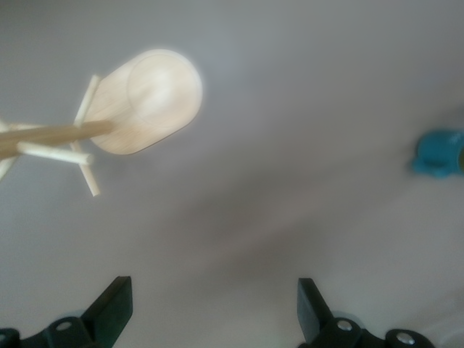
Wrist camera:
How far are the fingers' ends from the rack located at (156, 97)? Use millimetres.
About 379 millimeters straight-line.
